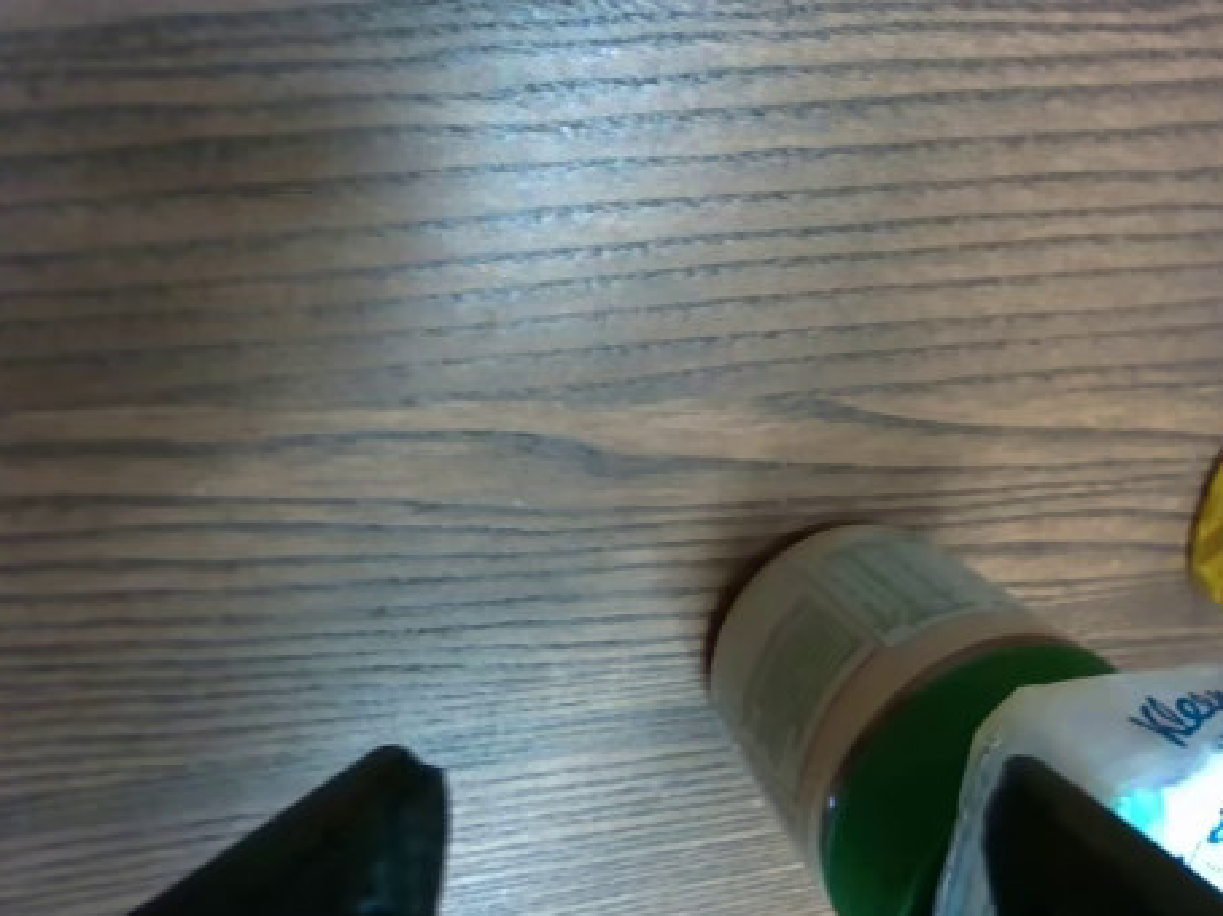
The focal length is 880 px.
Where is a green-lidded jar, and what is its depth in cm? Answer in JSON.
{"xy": [876, 647], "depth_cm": 15.9}
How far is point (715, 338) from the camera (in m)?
0.179
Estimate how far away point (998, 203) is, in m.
0.190
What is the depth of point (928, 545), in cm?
19.6
